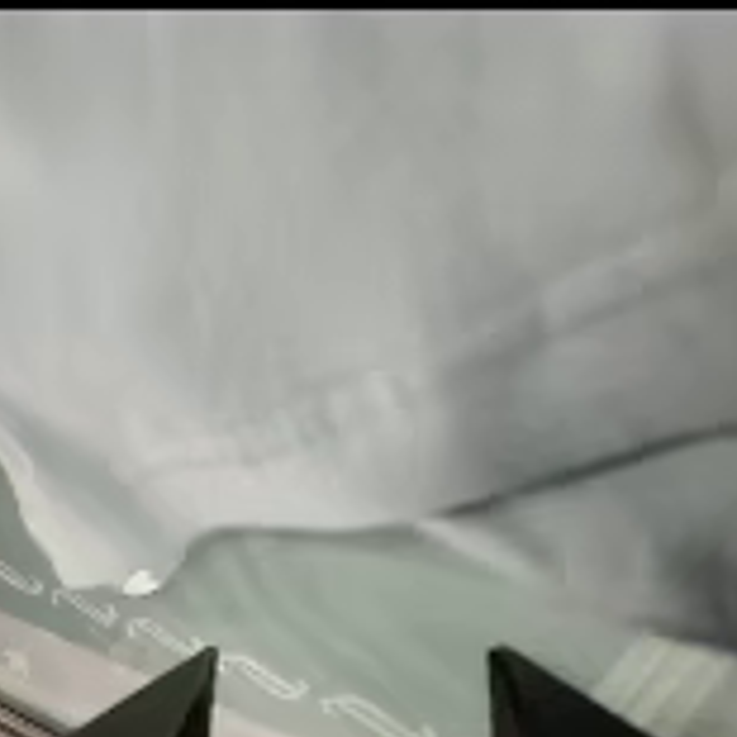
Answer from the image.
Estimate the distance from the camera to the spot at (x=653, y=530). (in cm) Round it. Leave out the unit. 16
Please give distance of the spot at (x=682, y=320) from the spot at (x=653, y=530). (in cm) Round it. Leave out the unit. 4
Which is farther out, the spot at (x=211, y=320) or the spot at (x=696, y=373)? spot at (x=211, y=320)
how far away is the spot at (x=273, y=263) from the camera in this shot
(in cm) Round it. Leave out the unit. 19
